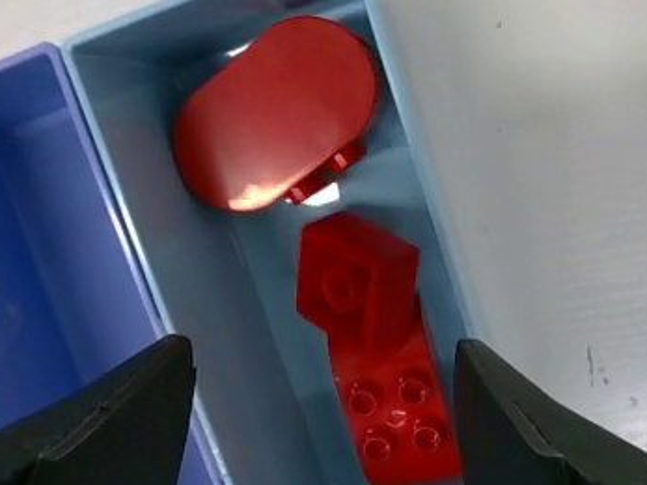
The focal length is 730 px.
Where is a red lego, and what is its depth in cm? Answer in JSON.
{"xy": [276, 125], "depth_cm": 20.2}
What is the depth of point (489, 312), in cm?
24.1
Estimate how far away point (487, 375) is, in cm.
11.9
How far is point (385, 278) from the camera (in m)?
0.205
